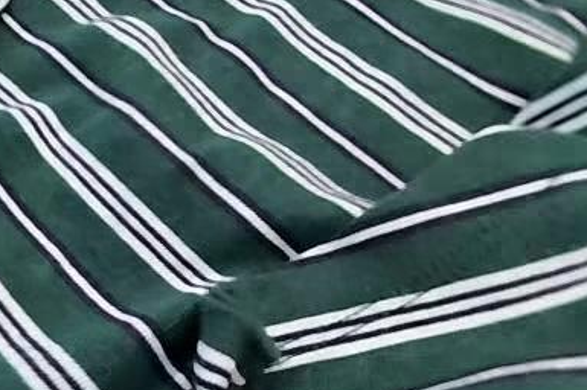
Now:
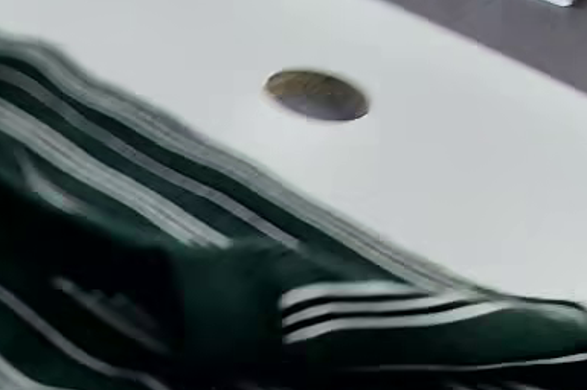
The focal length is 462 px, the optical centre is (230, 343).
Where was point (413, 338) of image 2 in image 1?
moved
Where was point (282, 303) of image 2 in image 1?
moved
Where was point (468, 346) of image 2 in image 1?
moved
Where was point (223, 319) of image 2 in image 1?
moved
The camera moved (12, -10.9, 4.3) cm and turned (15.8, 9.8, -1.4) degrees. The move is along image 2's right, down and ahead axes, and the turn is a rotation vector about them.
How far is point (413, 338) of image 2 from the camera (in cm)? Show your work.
Match in image 1: it moved, so can't triangulate
Depth by eye ≈ 8.8 cm
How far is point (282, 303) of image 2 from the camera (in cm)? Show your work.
Match in image 1: it moved, so can't triangulate
Depth by eye ≈ 8.7 cm
